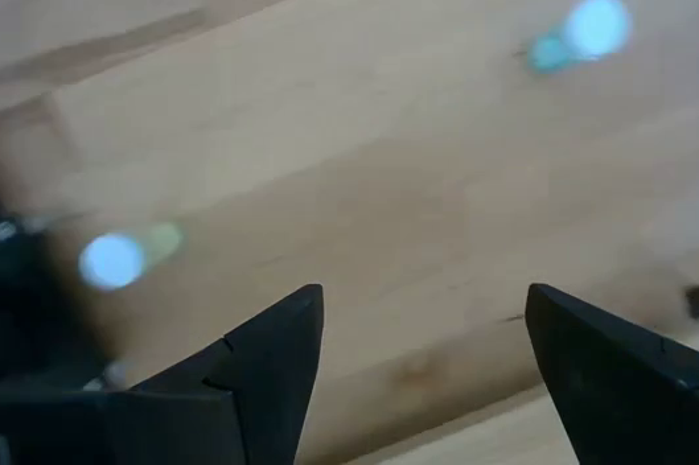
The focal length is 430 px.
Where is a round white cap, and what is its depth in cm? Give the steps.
Position in the image: (112, 254)
Opposite edges: (112, 234), (112, 288)
Apparent size = 288 − 234 = 54 px
Actual size ≈ 2.8 cm
Depth = focal length × actual size ÷ apparent size = 430 × 2.8 ÷ 54 = 22.3 cm
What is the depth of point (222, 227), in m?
0.276
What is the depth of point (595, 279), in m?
0.294
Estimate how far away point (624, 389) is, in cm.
6.7
